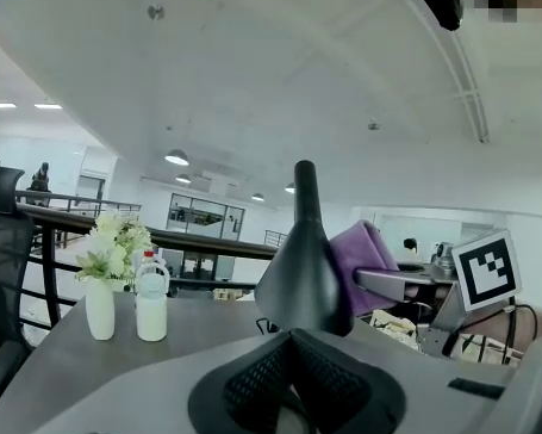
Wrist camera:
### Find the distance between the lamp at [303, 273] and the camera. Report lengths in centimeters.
The lamp at [303, 273] lies at roughly 21.3 centimeters from the camera.

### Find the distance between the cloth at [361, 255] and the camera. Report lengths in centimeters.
The cloth at [361, 255] lies at roughly 21.9 centimeters from the camera.

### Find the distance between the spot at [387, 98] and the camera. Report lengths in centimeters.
The spot at [387, 98] lies at roughly 230.8 centimeters from the camera.

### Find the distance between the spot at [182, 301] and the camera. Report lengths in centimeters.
The spot at [182, 301] lies at roughly 67.8 centimeters from the camera.

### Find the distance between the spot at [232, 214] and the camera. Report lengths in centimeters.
The spot at [232, 214] lies at roughly 758.0 centimeters from the camera.

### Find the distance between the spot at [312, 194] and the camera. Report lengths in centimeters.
The spot at [312, 194] lies at roughly 30.2 centimeters from the camera.

